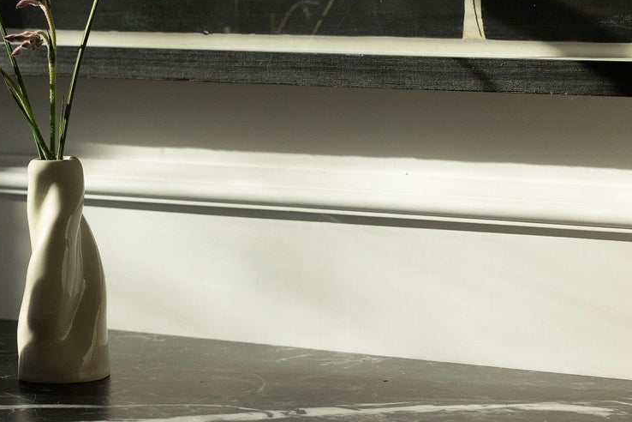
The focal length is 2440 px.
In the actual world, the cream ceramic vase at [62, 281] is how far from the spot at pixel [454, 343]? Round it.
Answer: 1 foot.
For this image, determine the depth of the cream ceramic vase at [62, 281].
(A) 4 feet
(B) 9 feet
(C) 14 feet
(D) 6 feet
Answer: (D) 6 feet
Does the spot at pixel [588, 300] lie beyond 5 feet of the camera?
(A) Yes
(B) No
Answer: (A) Yes
